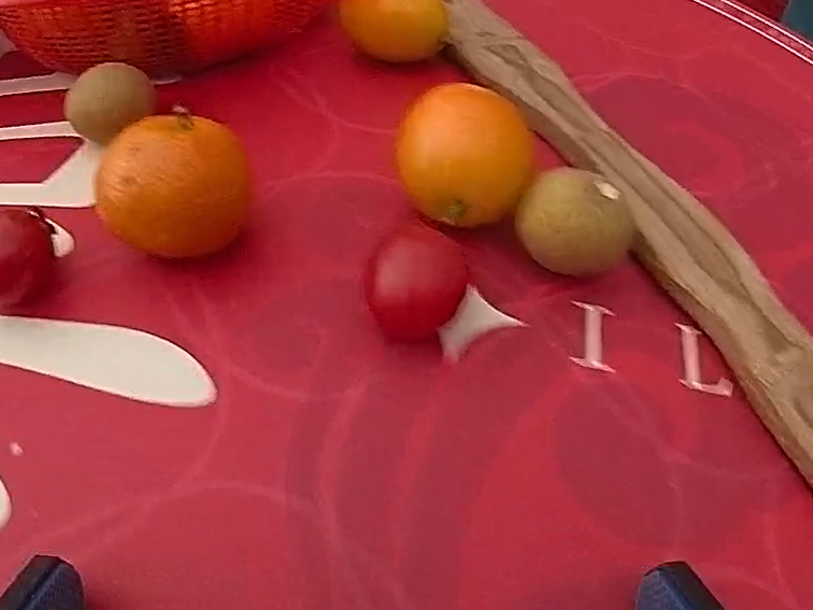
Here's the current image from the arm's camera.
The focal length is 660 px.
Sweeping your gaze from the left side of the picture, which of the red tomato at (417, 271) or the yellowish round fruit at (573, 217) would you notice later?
the yellowish round fruit
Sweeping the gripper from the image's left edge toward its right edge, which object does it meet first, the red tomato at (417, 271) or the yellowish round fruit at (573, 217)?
the red tomato
